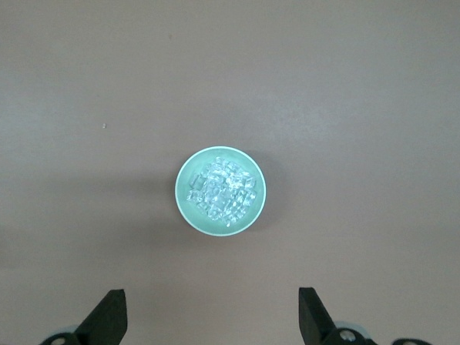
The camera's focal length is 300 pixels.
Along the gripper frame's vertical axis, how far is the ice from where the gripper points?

0.5 in up.

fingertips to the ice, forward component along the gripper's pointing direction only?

12.2 in.

